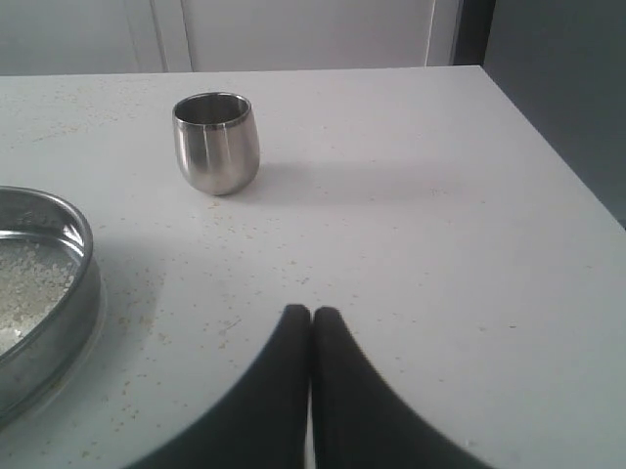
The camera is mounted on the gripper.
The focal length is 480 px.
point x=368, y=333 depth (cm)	31.5
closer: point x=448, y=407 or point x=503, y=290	point x=448, y=407
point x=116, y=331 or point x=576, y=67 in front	point x=116, y=331
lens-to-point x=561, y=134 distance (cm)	88.7
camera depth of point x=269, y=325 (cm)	32.3
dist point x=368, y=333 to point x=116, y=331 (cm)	16.6
